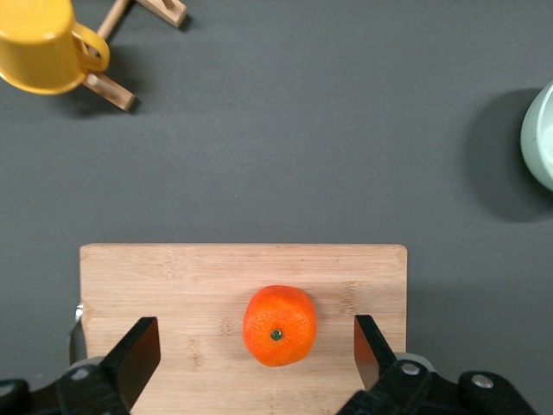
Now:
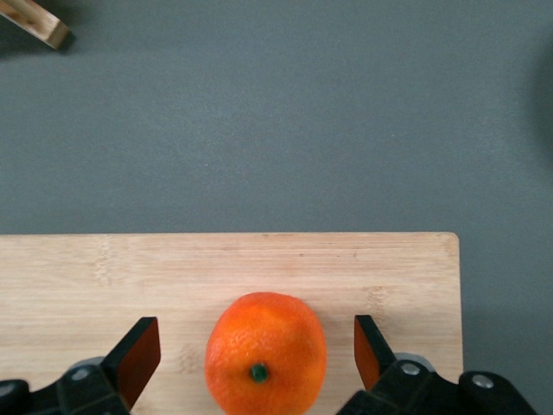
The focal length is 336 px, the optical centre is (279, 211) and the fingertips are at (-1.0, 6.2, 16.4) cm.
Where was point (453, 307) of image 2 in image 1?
[401, 295]
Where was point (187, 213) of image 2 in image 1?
[224, 229]
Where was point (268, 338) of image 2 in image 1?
[281, 315]
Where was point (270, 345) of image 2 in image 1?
[283, 319]
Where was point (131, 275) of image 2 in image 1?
[188, 272]
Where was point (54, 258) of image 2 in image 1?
[135, 261]
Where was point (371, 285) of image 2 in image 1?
[348, 280]
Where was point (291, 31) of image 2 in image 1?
[296, 98]
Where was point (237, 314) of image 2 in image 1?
[262, 300]
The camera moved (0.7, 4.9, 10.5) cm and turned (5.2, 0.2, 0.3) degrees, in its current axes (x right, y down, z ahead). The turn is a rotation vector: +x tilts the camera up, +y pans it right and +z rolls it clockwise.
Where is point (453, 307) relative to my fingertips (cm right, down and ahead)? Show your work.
Match in image 1: (401, 295)
Lens distortion: small
Corrected for the turn = (401, 295) rotated by (-5.2, -0.2, -0.3) degrees = (404, 327)
Shift in x = 404 - 453 = -49 px
Pixels from centre = 404 - 279 = 125 px
Depth = (focal length · move right - pixels from centre · move ahead) / shift = (336 · 0.7 - 125 · 10.5) / (-49) = (235.2 - 1312.5) / (-49) = -1077.3 / (-49) = 22.0 cm
Right of the camera ≈ 11.5 cm
Down from the camera ≈ 6.4 cm
Offset = (right, down, depth) - fingertips = (11.5, 6.4, 22.0) - (-1.0, 6.2, 16.4) = (12.5, 0.2, 5.6) cm
Would the fingertips close on that exact spot? no
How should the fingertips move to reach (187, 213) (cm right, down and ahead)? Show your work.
Match in image 1: (224, 229)
Lens distortion: small
Corrected for the turn = (224, 229) rotated by (-5.2, -0.2, -0.3) degrees = (222, 260)
Shift in y = 260 - 213 = 47 px
Pixels from centre = 260 - 211 = 49 px
Depth = (focal length · move down - pixels from centre · move ahead) / shift = (336 · 4.9 - 49 · 10.5) / 47 = (1646.4 - 514.5) / 47 = 1131.9 / 47 = 24.1 cm
Right of the camera = (x - centre x) · depth / focal length = (187 - 279) · 24.1 / 336 = -6.6 cm
Down from the camera = (y - centre y) · depth / focal length = (213 - 211) · 24.1 / 336 = 0.1 cm
Offset = (right, down, depth) - fingertips = (-6.6, 0.1, 24.1) - (-1.0, 6.2, 16.4) = (-5.6, -6.1, 7.7) cm
Would the fingertips close on that exact spot? no
